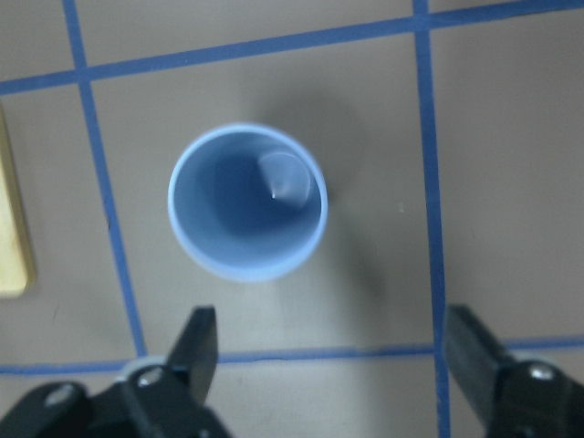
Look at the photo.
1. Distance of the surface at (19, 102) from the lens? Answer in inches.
approx. 12.4 inches
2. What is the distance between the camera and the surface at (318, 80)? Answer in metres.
approx. 0.286 metres
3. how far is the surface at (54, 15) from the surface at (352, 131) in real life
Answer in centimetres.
approx. 22.3 centimetres
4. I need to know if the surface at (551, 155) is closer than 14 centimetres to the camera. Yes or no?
no
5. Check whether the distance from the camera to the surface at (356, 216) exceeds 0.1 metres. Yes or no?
yes
